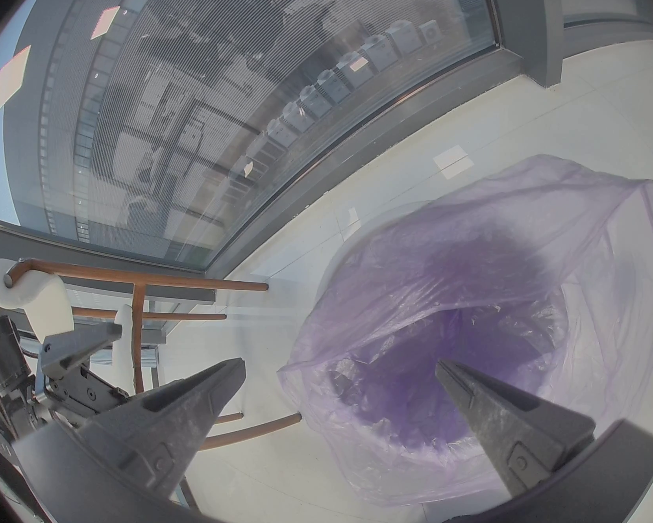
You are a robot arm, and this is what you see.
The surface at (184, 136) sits 0.385 meters from the camera.
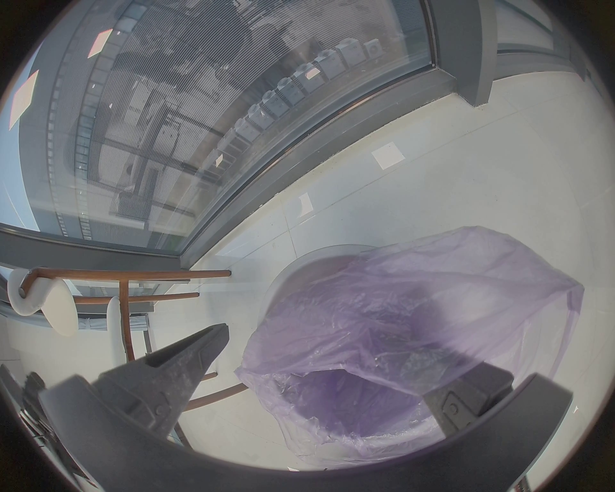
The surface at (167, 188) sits 0.446 meters from the camera.
